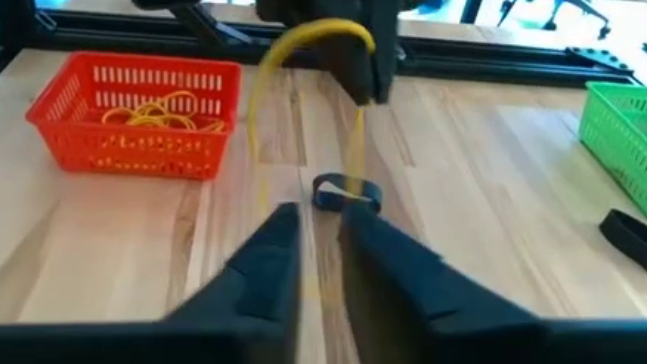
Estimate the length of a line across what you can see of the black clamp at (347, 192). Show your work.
Actual span ≈ 5.3 cm
Edge pixels: (313, 191), (381, 193)
Span in the image = √((381 - 313)² + (193 - 191)²) = 68 px
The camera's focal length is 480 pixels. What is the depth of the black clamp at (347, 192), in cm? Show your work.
Depth = focal length · actual span / span in the image = 480 · 5.3 / 68 = 37.4 cm
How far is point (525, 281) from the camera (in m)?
0.34
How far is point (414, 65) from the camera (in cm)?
57.3
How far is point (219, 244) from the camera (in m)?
0.34
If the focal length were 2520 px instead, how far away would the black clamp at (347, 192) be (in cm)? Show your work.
Depth = focal length · actual span / span in the image = 2520 · 5.3 / 68 = 196.4 cm
